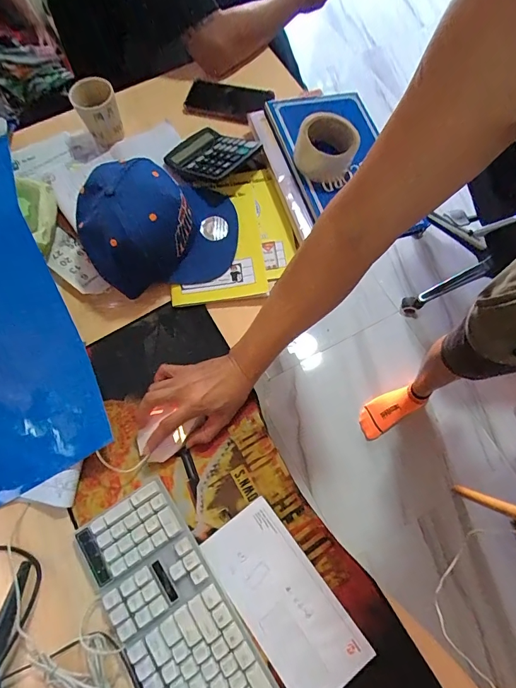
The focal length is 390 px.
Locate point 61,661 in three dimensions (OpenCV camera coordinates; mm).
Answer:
(-233, 376, 463)

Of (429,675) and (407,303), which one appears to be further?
(407,303)

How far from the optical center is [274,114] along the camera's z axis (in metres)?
0.666

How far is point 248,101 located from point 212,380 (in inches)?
24.71

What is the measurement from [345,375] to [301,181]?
2.890 ft

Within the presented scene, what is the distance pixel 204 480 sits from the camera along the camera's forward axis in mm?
536

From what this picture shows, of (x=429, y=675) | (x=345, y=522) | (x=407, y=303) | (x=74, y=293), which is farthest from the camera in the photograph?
(x=407, y=303)

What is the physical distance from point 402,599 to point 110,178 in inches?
46.67

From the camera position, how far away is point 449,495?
46.55 inches

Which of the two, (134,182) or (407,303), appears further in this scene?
(407,303)

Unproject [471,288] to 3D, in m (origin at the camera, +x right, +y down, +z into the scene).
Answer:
(0.717, -0.185, 1.313)

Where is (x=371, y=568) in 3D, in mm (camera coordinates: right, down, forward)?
(321, 632, 1102)

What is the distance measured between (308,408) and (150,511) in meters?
0.922

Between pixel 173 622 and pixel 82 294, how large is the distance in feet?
1.543

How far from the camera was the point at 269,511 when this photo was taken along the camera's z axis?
51.8 centimetres

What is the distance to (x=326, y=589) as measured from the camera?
0.487 metres

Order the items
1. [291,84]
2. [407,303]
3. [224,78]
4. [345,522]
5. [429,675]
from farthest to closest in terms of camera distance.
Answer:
[407,303] > [345,522] > [291,84] > [224,78] > [429,675]

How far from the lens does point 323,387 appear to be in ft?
4.541

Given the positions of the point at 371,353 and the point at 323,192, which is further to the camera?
the point at 371,353

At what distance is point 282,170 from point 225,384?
0.374 m

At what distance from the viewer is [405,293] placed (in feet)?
4.479

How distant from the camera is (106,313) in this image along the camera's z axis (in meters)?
0.622

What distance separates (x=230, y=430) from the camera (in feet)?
1.818
